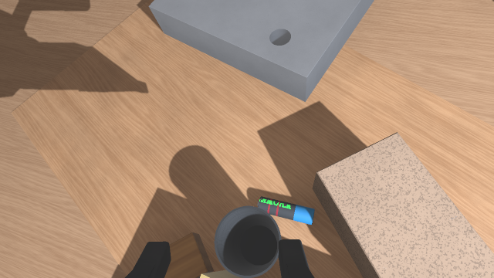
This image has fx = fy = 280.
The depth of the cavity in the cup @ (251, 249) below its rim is 6.5 cm.
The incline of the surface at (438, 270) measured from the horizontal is 0°.
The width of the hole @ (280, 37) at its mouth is 2.2 cm.
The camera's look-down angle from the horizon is 65°.
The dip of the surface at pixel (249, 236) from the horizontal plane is 0°.
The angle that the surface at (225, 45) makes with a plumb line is 1°.
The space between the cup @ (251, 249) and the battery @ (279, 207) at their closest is 1.0 cm.
